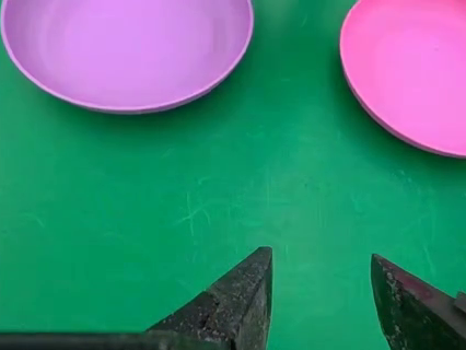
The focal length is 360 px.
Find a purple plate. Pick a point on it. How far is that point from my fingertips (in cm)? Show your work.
Where the fingertips would meet: at (317, 258), depth ≈ 10.9 cm
Purple plate: at (121, 56), depth ≈ 29.1 cm
Forward = object depth - fingertip depth = 29.1 - 10.9 = 18.2 cm
Right of the fingertips ≈ -14.4 cm
Down from the fingertips ≈ -13.6 cm
Distance = sqrt(forward^2 + right^2 + down^2) = sqrt(18.2^2 + (-14.4)^2 + (-13.6)^2) = 26.9 cm
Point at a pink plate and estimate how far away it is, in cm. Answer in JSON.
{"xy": [450, 74], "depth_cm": 32.7}
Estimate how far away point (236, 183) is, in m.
0.267
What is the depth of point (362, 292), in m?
0.247
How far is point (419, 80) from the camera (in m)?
0.321
